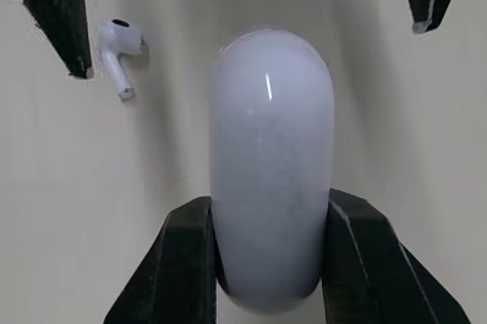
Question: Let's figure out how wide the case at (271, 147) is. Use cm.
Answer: 2.0 cm

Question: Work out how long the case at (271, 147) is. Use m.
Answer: 0.049 m

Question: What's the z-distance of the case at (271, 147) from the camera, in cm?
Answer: 7.6 cm

